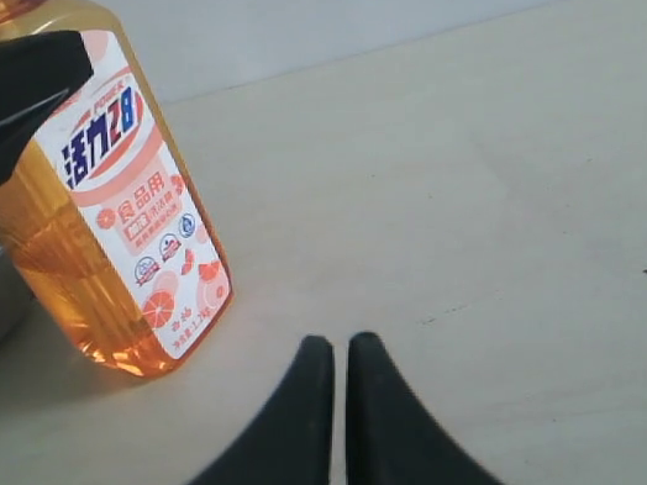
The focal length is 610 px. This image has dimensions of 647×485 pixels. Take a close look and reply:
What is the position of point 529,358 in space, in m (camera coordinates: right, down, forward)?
(0.103, 0.058, 0.306)

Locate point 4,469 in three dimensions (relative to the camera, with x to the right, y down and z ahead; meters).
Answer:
(-0.168, 0.120, 0.337)

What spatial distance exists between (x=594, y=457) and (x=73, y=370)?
0.959 feet

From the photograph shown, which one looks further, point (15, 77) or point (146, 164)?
point (146, 164)

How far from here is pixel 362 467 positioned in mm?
81

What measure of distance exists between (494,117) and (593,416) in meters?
0.28

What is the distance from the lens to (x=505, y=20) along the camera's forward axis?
63.2cm

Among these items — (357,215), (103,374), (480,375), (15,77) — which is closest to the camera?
(15,77)

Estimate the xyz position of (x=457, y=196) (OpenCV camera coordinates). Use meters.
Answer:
(0.094, -0.032, 0.421)

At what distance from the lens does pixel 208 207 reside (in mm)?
489

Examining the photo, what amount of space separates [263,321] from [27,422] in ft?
0.47

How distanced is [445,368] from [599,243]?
12.5 cm

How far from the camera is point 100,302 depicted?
1.057 feet

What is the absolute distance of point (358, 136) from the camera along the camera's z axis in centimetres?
51.9

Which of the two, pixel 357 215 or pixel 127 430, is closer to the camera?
pixel 127 430

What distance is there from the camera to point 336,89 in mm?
602

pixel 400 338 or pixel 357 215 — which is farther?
pixel 357 215

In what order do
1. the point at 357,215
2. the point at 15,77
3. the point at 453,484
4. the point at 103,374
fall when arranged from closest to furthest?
the point at 453,484 < the point at 15,77 < the point at 103,374 < the point at 357,215

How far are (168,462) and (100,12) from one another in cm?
22.0

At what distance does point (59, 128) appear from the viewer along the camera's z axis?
0.28m

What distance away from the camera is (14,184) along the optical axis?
27.5 centimetres

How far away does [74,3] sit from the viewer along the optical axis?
0.28 meters

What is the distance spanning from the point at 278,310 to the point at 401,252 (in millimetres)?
87
